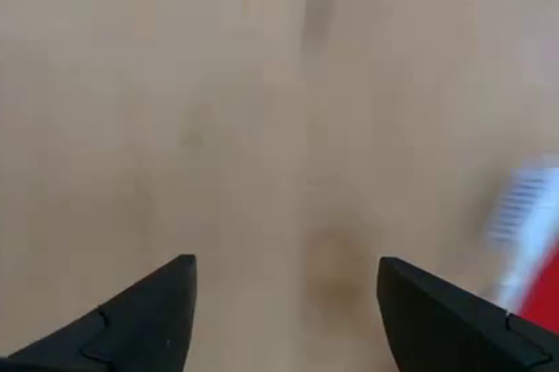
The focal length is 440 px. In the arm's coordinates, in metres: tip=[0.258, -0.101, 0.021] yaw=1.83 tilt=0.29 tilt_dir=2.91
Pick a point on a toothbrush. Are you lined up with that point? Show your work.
Toothbrush: at (539, 200)
Going straight down, the gripper lands at: (265, 251)
Gap right in the picture ≈ 0.085 m
Gap up in the picture ≈ 0.016 m
Picture right, in the arm's axes = (cos(yaw), sin(yaw)) = (cos(1.83), sin(1.83)) = (-0.256, 0.967)
Picture up, in the arm's axes = (-sin(yaw), cos(yaw)) = (-0.967, -0.256)
Move = gap right × picture right + gap up × picture up = 0.085 × (-0.256, 0.967) + 0.016 × (-0.967, -0.256) = (-0.037, 0.078) m
Goal = tip + move = (0.258, -0.101) + (-0.037, 0.078) = (0.221, -0.023) m
Length of the move = √((-0.037)² + 0.078²) = 0.086 m
Lined up (within 0.02 m)? 0.086 ≥ 0.02, so no
